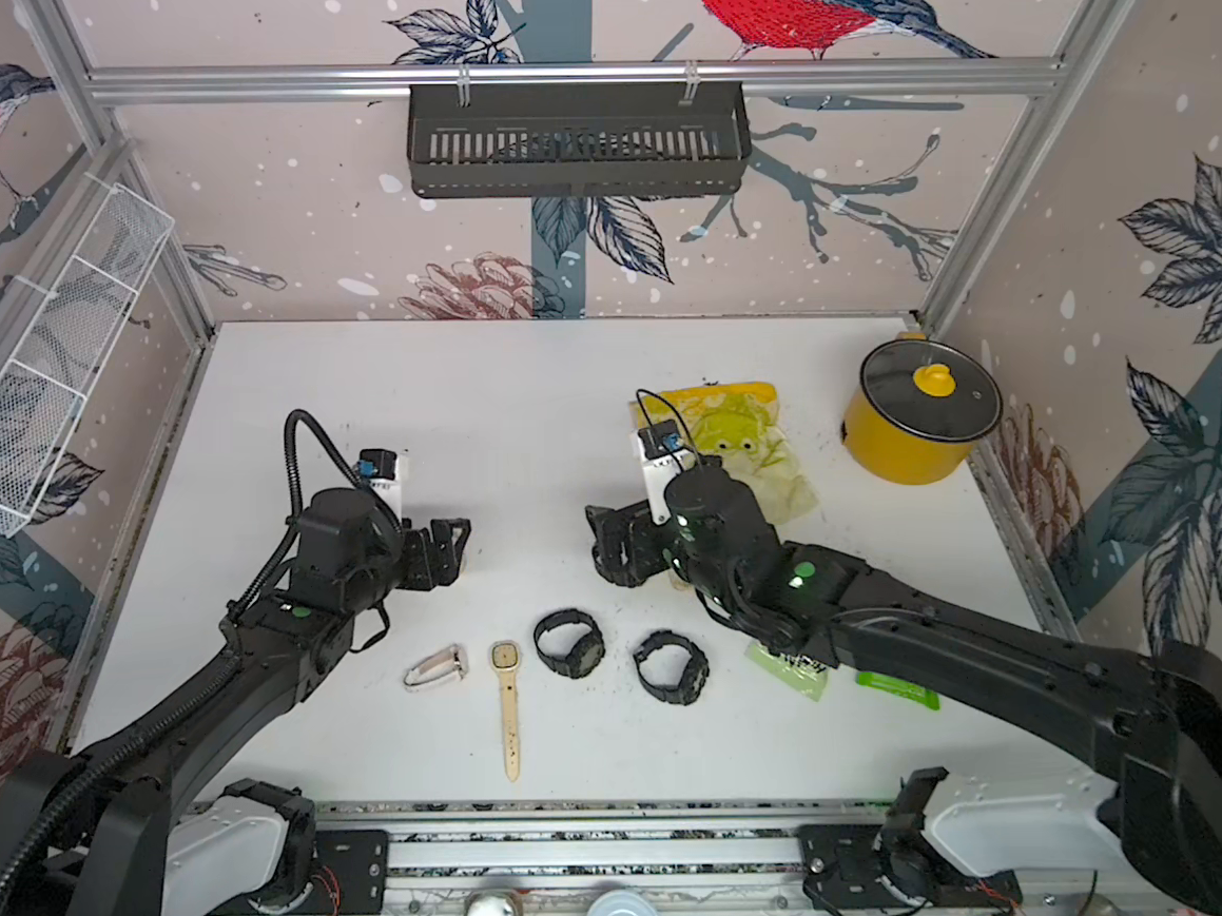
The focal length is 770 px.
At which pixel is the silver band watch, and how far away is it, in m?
(447, 663), 0.879 m
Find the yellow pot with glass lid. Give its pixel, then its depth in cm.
(916, 409), 97.2 cm
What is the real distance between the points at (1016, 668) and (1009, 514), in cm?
68.9
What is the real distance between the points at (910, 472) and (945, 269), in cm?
35.7
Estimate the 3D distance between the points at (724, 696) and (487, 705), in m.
0.269
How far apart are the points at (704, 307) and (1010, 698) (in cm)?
84.3
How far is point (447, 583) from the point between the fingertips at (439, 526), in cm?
10.1
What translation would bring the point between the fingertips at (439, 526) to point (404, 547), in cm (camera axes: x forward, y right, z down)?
-10.1, -2.4, 0.3
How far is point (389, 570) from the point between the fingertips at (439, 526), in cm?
13.2
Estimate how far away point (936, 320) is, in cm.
124.6
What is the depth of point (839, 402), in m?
1.127
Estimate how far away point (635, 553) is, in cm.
72.3
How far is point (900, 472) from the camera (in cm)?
104.9
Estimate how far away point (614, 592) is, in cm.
93.4
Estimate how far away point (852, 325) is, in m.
1.236
